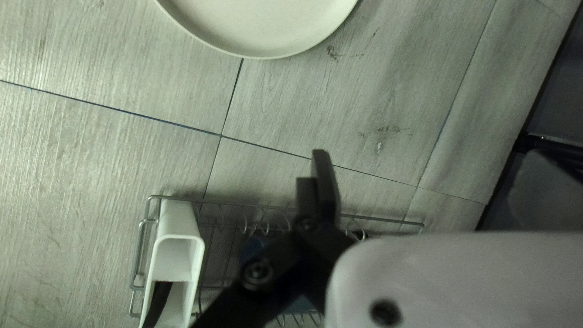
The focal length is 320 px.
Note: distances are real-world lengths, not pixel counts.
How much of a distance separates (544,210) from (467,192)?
44.5 cm

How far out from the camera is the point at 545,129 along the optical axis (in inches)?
20.84

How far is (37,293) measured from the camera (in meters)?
0.368

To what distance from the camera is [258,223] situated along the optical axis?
428mm

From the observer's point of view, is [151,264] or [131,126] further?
[131,126]

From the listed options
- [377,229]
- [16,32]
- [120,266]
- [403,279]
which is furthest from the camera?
[377,229]

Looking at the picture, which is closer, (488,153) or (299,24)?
(299,24)

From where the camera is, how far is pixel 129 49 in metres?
0.326

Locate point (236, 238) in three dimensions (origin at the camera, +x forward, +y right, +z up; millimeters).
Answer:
(423, -66, -98)

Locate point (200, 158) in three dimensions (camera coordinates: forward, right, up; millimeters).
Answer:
(380, -101, 5)

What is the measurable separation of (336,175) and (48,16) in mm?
353

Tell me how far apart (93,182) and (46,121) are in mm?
74

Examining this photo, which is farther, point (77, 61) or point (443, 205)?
point (443, 205)

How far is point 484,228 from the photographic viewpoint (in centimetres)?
57.2

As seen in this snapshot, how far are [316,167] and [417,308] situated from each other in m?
0.074

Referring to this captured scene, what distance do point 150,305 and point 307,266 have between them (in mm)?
288

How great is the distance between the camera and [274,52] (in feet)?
1.190

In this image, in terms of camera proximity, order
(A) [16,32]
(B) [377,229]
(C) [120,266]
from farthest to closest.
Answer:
(B) [377,229], (C) [120,266], (A) [16,32]

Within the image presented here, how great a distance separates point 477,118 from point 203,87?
15.85 inches

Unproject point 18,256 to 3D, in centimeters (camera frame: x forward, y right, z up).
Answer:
(35.1, -28.7, -10.0)

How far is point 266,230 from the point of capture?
43.3cm

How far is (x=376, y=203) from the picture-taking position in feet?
1.577

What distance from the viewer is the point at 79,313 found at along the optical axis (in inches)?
15.38
